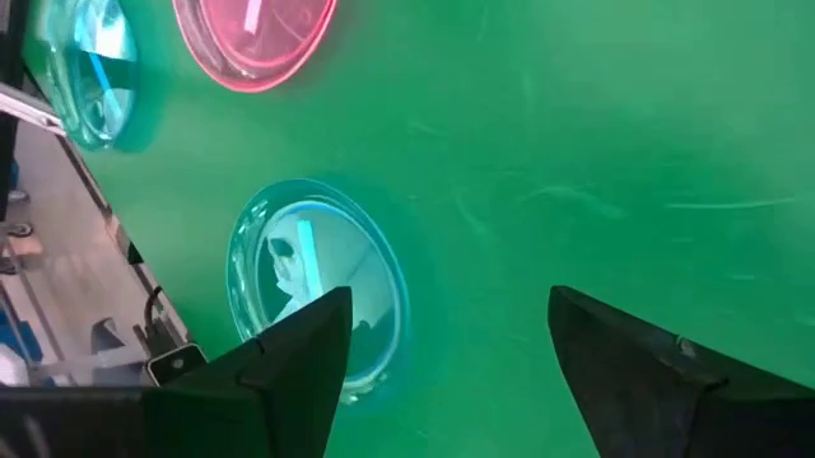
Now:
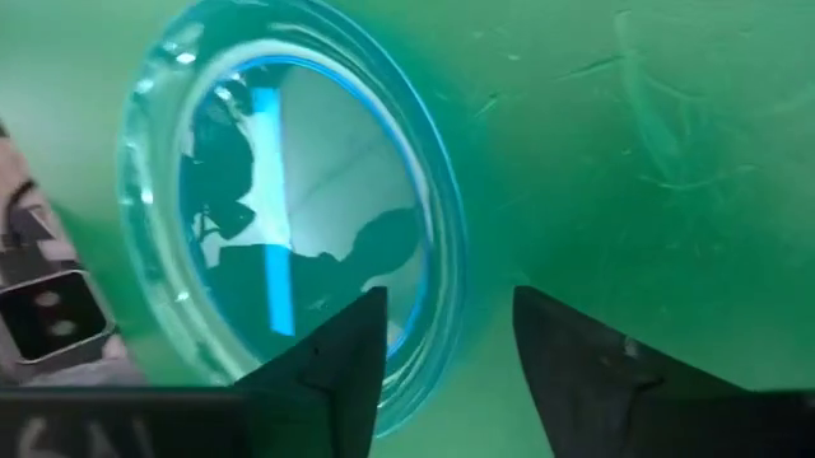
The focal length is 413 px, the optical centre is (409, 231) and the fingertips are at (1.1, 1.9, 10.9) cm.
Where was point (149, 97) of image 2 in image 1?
[243, 234]
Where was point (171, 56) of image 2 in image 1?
[253, 214]
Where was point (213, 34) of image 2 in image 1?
[274, 202]
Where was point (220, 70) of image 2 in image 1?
[280, 216]
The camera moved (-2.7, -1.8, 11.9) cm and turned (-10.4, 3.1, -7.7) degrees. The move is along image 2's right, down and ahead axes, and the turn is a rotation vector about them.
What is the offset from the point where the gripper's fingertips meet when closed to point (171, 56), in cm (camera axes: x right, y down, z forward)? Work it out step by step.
Same point in image 1: (253, 214)
Lens distortion: small
With the camera's turn undone = (253, 214) rotated by (10.4, -3.1, 7.7) degrees = (231, 113)
Disparity in x = 231 − 171 = 60 px
Pixels from centre = 231 − 409 = -178 px
Depth = (focal length × move right − pixels from centre × move ahead) ÷ disparity = (413 × (-2.7) − (-178) × 11.9) ÷ 60 = (-1115.1 − (-2118.2)) ÷ 60 = 1003.1 ÷ 60 = 16.7 cm
Right of the camera ≈ -9.8 cm
Down from the camera ≈ -7.2 cm
From the fingertips = (right, down, depth) − fingertips = (-9.8, -7.2, 16.7) − (1.1, 1.9, 10.9) = (-10.9, -9.1, 5.8) cm
Would closing now pinch that exact spot? no
